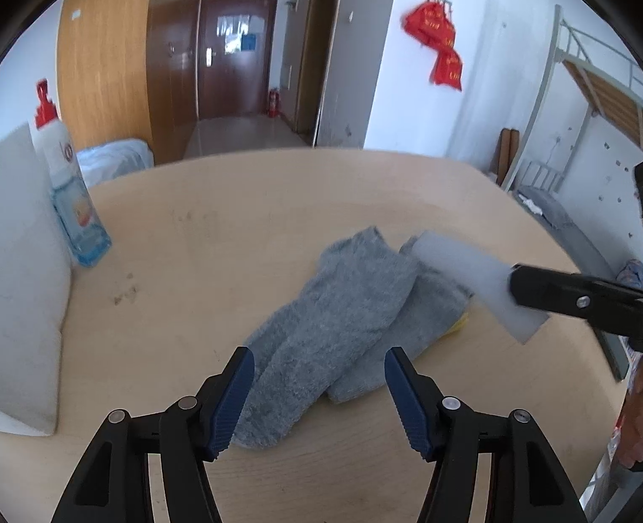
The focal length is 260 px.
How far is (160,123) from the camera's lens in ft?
4.086

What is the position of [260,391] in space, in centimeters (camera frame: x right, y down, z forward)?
(-3.2, 6.7, 12.0)

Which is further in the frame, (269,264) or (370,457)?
(269,264)

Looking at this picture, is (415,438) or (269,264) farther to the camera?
(269,264)

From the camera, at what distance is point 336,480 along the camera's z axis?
0.335 feet

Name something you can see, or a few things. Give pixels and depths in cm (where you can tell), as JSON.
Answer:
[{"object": "grey socks", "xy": [341, 323], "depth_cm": 15.1}, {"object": "white foam strip", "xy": [468, 281], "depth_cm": 12.1}, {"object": "table", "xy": [241, 226], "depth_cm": 24.1}, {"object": "bottle", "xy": [70, 205]}]

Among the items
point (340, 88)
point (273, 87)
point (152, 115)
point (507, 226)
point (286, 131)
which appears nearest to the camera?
point (507, 226)

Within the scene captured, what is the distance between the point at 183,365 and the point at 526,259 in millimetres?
410

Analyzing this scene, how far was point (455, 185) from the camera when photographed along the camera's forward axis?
39.9 cm

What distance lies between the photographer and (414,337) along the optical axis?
0.156 m

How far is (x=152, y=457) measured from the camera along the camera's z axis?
9.1cm

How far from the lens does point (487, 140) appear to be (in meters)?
1.721

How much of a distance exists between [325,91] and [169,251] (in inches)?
85.55

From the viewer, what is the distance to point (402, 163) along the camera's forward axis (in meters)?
0.420

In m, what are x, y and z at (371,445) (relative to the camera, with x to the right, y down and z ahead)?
(0.029, 0.103, 0.119)

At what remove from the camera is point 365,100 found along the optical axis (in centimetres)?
137.8

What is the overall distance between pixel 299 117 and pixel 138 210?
9.214 feet

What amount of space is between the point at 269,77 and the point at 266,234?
3848 mm
